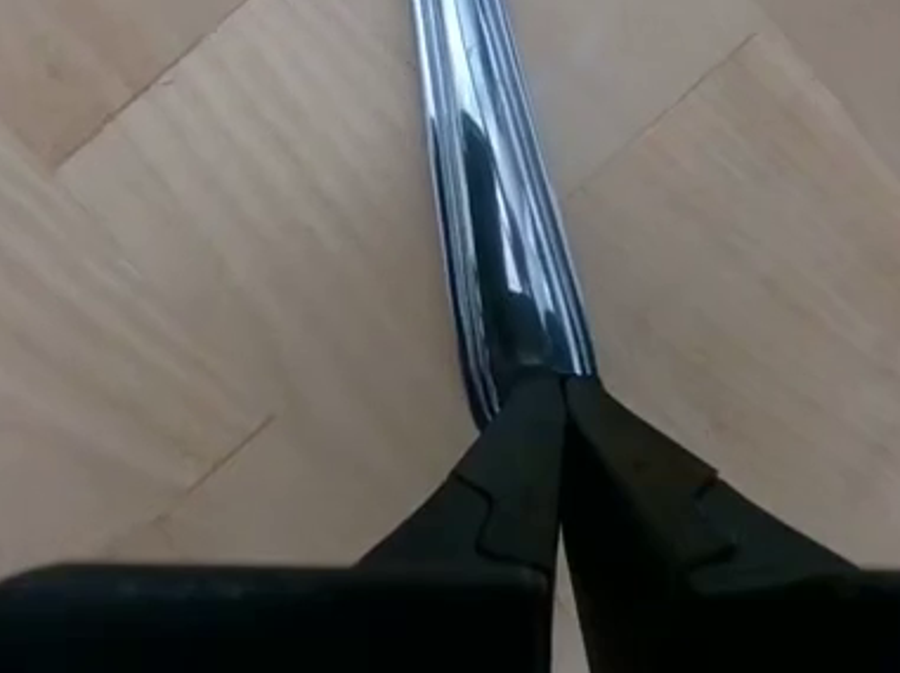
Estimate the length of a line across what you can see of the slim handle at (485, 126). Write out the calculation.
True span ≈ 1.4 cm
Edge pixels: (429, 136), (532, 119)
Apparent span = √((532 − 429)² + (136 − 119)²) = 104 px
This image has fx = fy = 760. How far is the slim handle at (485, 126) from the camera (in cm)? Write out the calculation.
Distance from the camera = focal length × true span / apparent span = 760 × 1.4 / 104 = 10.2 cm
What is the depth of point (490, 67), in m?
0.098
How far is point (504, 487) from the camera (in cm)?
7.0
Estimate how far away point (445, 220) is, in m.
0.100
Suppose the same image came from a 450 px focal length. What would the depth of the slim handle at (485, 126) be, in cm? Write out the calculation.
Distance from the camera = focal length × true span / apparent span = 450 × 1.4 / 104 = 6.1 cm
